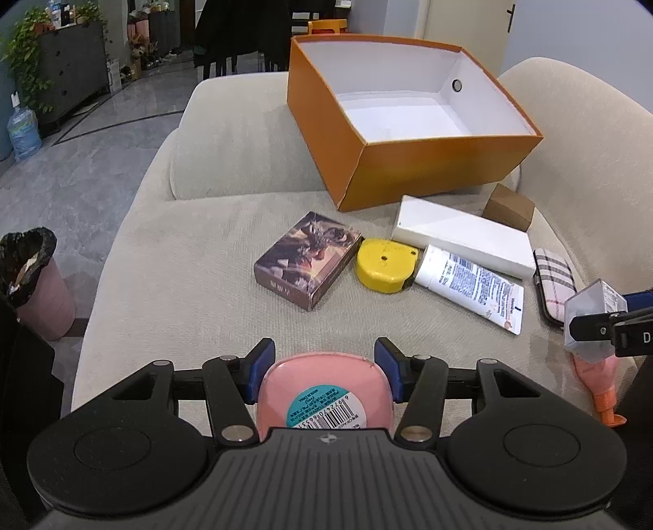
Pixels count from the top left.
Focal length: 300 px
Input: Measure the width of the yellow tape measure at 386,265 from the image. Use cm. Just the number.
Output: 4.9
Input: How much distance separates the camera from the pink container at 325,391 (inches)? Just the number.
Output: 3.8
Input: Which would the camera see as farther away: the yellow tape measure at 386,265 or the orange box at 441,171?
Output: orange box
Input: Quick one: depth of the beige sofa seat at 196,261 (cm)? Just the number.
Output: 25.4
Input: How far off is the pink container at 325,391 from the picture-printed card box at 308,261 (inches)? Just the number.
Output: 5.7
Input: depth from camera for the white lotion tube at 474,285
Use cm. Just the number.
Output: 23.3
